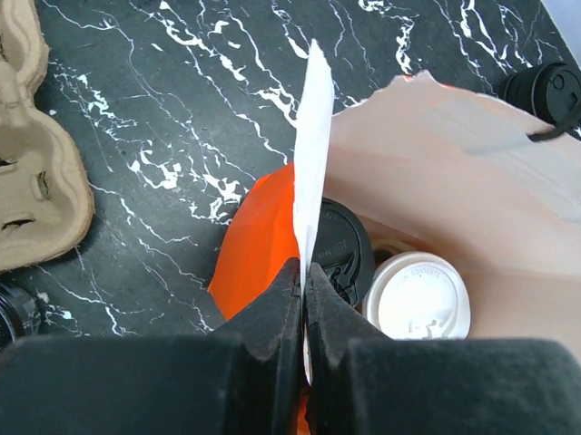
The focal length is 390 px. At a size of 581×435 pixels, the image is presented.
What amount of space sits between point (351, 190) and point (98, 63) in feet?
0.781

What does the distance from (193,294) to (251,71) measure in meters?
0.215

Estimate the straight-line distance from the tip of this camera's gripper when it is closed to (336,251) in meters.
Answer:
0.130

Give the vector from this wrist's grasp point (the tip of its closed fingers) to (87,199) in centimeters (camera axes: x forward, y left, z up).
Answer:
(13.0, 14.6, 3.1)

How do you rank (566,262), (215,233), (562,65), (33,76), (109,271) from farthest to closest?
1. (562,65)
2. (215,233)
3. (109,271)
4. (33,76)
5. (566,262)

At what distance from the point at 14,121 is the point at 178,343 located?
0.997 feet

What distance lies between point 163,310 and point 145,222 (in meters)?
0.077

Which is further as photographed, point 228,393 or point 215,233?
point 215,233

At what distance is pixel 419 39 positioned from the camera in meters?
0.444

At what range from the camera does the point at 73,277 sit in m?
0.321

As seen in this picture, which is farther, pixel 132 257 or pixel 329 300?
pixel 132 257

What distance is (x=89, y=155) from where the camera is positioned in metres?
0.329

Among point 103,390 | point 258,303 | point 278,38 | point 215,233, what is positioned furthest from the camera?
point 278,38

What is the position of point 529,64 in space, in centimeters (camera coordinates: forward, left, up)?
(49.9, -31.5, 20.2)

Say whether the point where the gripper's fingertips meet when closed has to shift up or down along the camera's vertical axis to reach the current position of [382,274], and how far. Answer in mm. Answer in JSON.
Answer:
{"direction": "down", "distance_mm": 23}

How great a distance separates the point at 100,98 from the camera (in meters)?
0.334

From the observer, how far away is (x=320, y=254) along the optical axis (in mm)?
271

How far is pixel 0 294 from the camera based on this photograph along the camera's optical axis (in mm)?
232

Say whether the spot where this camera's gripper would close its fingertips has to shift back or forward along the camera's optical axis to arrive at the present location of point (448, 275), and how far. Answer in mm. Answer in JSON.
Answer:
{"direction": "forward", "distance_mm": 151}

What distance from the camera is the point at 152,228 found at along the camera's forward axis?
0.341 meters

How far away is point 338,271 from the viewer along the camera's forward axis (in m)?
0.275

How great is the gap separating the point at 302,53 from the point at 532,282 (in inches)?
11.57

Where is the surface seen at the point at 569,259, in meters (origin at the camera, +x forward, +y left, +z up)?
(0.237, -0.177, -0.027)

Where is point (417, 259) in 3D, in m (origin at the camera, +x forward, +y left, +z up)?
(0.297, -0.097, -0.032)

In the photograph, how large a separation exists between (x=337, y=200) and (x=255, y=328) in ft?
0.744

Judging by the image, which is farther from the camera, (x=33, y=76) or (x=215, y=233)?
(x=215, y=233)

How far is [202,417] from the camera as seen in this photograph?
0.097ft
